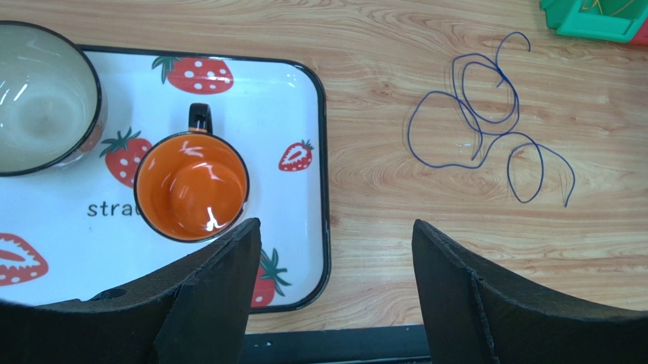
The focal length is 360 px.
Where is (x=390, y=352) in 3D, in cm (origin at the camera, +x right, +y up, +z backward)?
(7.2, -18.6, -38.4)

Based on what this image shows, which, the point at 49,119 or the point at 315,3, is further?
the point at 315,3

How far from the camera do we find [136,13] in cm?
39.3

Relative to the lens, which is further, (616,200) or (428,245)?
(616,200)

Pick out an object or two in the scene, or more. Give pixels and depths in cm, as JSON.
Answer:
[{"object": "strawberry-print tray", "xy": [228, 77], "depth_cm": 39.4}, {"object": "orange mug", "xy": [191, 187], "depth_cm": 36.2}]

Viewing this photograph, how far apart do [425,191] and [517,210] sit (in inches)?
5.05

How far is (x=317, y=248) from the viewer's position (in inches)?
14.92

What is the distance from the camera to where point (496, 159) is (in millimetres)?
447

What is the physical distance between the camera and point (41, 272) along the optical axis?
33.3cm

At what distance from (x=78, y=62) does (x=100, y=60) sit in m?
0.060

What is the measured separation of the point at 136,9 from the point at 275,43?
0.496 feet

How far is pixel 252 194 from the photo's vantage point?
0.381m

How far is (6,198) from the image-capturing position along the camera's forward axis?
1.112 feet

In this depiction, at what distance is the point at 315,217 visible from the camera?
38.4 centimetres

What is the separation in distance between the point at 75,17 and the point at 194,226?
25.4 centimetres

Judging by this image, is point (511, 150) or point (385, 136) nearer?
point (385, 136)

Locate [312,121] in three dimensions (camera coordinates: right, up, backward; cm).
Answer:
(-1.2, 6.7, -40.2)

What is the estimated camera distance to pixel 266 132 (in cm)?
39.4
